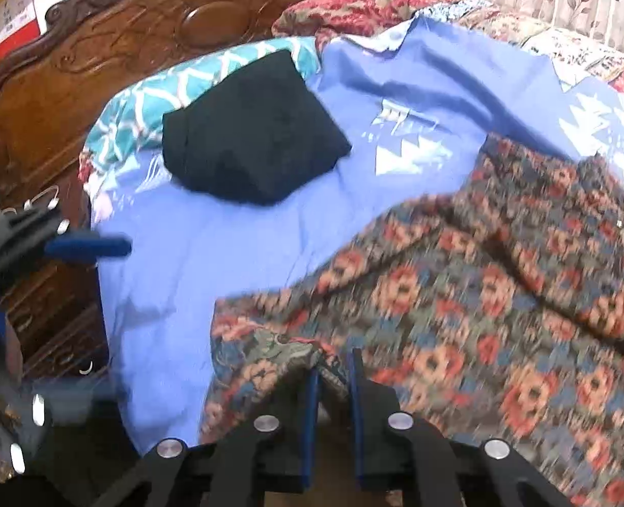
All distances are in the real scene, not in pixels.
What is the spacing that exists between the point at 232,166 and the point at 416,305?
264mm

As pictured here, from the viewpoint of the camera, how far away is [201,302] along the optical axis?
10.78 inches

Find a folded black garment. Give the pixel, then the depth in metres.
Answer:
[255,137], 0.378 metres

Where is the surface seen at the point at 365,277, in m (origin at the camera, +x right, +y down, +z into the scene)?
(0.043, 0.020, 0.254)

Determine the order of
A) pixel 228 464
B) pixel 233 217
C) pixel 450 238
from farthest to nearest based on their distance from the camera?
pixel 233 217 > pixel 450 238 > pixel 228 464

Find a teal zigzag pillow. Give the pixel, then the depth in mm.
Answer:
(138, 106), 500 mm

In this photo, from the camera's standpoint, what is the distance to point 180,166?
430mm

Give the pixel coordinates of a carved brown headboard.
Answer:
[138,25]

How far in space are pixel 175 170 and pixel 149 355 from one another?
0.299 m

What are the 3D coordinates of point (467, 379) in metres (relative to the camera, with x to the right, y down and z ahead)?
(0.104, 0.083, 0.179)

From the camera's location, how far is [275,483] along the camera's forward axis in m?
0.059

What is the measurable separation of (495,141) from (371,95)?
1.064 feet

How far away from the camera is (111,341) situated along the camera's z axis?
255 millimetres

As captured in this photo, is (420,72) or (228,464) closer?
(228,464)

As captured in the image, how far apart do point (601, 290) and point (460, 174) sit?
223mm

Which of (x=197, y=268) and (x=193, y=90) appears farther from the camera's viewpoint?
(x=193, y=90)

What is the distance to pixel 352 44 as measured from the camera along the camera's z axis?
0.626m

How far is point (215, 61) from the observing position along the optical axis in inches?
22.73

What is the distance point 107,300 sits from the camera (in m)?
0.292

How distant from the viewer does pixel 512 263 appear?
233 millimetres
